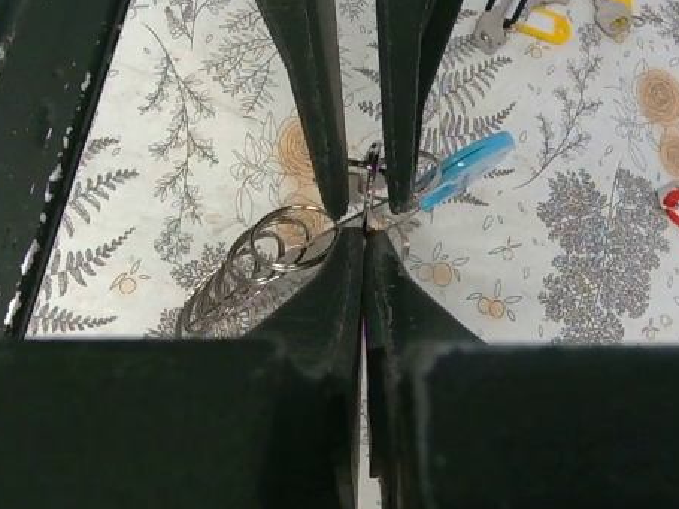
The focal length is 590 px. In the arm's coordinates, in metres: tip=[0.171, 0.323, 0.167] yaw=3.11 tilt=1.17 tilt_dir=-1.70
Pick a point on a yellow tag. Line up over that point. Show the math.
Yellow tag: at (543, 23)
Going straight down, the gripper lands at: (294, 292)
Error right in the picture ≈ 0.154 m
Error up in the picture ≈ 0.174 m
Picture right, in the arm's axes = (cos(yaw), sin(yaw)) = (cos(3.11), sin(3.11)) = (-1.000, 0.032)
Picture up, in the arm's axes = (-sin(yaw), cos(yaw)) = (-0.032, -1.000)
Move = error right × picture right + error up × picture up = 0.154 × (-1.000, 0.032) + 0.174 × (-0.032, -1.000) = (-0.160, -0.169) m
New position = tip + move = (0.171, 0.323) + (-0.160, -0.169) = (0.011, 0.154) m
Distance to move = √((-0.160)² + (-0.169)²) = 0.233 m
Lined up already (within 0.02 m)? 0.233 ≥ 0.02, so no
